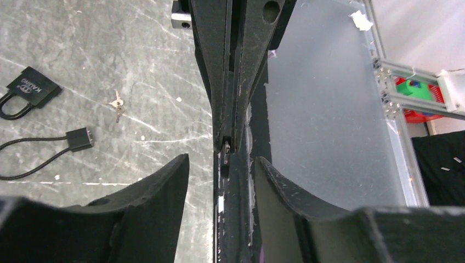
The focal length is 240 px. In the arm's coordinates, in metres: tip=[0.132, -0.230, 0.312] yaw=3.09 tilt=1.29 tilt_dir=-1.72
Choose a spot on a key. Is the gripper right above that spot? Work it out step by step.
Key: at (116, 102)
Going straight down, the gripper lands at: (175, 203)
Error right in the image ≈ -0.126 m
Error up in the image ≈ 0.175 m
Image right, in the arm's axes = (cos(yaw), sin(yaw)) = (cos(3.09), sin(3.09)) = (-0.999, 0.052)
Image up, in the arm's axes = (-sin(yaw), cos(yaw)) = (-0.052, -0.999)
Move = error right * image right + error up * image up = -0.126 * (-0.999, 0.052) + 0.175 * (-0.052, -0.999) = (0.117, -0.181) m
New position = tip + move = (0.132, -0.230) + (0.117, -0.181) = (0.249, -0.411) m
Length of the move = sqrt(0.117^2 + (-0.181)^2) = 0.216 m
Lined up (within 0.02 m)? 0.216 >= 0.02, so no
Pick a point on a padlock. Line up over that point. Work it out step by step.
Padlock: at (32, 90)
Going straight down, the gripper lands at: (175, 203)
Error right in the image ≈ -0.246 m
Error up in the image ≈ 0.160 m
Image right, in the arm's axes = (cos(yaw), sin(yaw)) = (cos(3.09), sin(3.09)) = (-0.999, 0.052)
Image up, in the arm's axes = (-sin(yaw), cos(yaw)) = (-0.052, -0.999)
Move = error right * image right + error up * image up = -0.246 * (-0.999, 0.052) + 0.160 * (-0.052, -0.999) = (0.237, -0.173) m
New position = tip + move = (0.132, -0.230) + (0.237, -0.173) = (0.369, -0.403) m
Length of the move = sqrt(0.237^2 + (-0.173)^2) = 0.293 m
Already lined up (within 0.02 m)? 0.293 >= 0.02, so no
